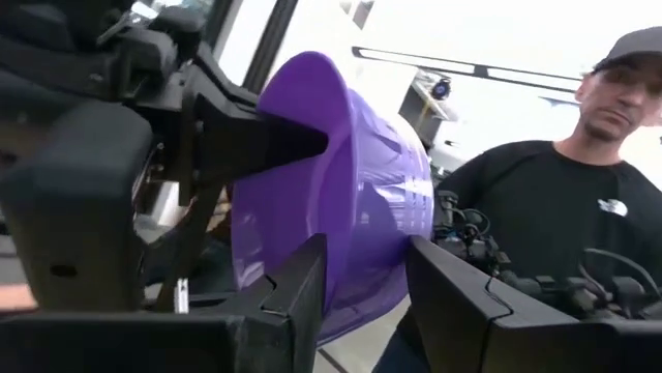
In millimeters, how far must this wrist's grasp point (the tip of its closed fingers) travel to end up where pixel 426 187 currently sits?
32

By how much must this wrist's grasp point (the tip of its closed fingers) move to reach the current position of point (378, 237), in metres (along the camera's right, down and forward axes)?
(0.003, -0.004, -0.007)

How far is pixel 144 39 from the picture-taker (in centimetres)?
14.1

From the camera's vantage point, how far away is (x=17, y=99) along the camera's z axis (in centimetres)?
12.3

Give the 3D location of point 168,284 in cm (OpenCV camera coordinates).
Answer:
(-35.5, 20.2, 71.2)

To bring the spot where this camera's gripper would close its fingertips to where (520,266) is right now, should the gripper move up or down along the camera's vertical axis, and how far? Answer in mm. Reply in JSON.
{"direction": "down", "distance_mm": 151}

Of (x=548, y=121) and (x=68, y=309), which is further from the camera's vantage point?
(x=548, y=121)

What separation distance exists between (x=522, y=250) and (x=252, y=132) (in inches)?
29.87

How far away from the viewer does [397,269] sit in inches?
4.40

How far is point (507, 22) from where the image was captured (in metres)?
3.03

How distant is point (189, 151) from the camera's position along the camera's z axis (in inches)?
5.64

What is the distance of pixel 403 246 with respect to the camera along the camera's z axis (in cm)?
10.9

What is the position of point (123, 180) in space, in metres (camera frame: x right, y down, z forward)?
(-0.054, -0.002, 0.085)

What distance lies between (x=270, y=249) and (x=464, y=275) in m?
0.14

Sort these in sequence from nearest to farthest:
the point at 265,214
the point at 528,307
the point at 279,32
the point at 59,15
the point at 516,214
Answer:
the point at 528,307
the point at 59,15
the point at 265,214
the point at 279,32
the point at 516,214

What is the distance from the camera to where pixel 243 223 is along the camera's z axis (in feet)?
0.65

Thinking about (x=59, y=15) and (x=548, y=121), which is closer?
(x=59, y=15)

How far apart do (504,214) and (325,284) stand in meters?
0.80

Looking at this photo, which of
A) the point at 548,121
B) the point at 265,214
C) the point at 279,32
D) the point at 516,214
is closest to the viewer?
the point at 265,214

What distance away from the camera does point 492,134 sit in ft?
12.40

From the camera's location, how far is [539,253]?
2.393 feet

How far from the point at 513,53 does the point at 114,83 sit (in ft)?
11.86

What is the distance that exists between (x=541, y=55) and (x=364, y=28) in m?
1.73

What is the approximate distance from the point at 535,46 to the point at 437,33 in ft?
2.90

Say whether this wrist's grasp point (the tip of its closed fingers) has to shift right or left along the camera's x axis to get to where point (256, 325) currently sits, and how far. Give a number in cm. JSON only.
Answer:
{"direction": "left", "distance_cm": 2.0}

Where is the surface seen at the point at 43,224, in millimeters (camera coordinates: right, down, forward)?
(-73, 9, 83)
